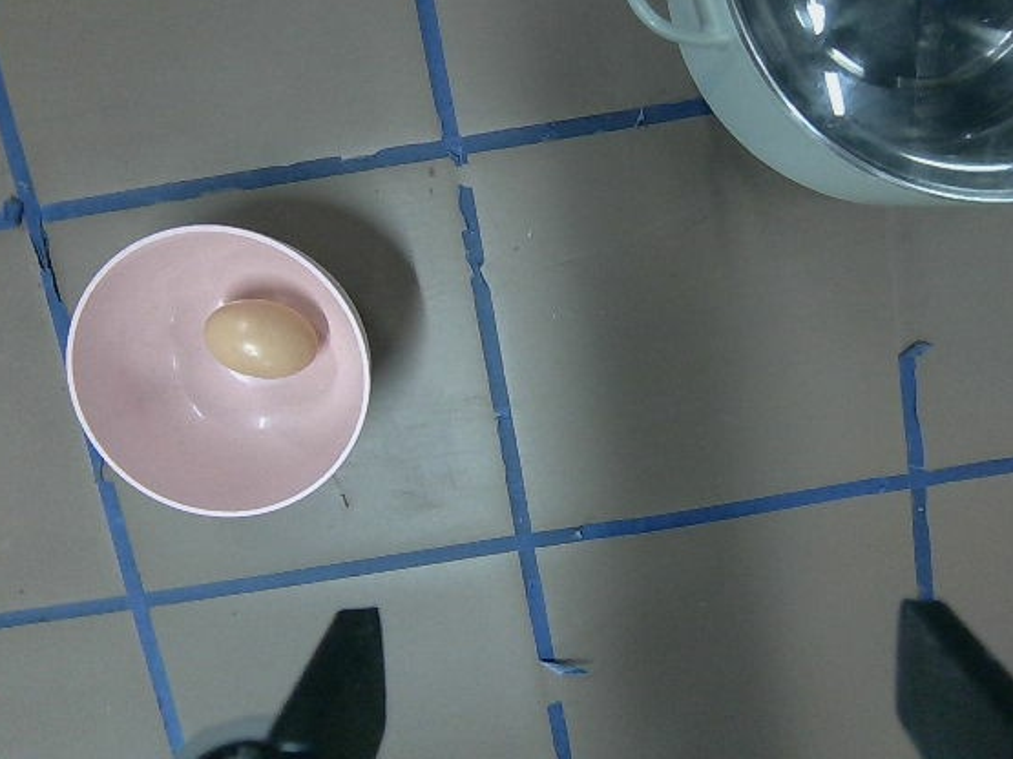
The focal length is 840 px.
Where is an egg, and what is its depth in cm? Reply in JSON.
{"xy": [263, 338], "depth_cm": 45.2}
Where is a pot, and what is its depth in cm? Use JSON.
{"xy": [783, 157], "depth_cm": 37.9}
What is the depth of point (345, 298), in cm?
43.1
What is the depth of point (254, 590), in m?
0.514
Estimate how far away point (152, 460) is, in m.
0.455
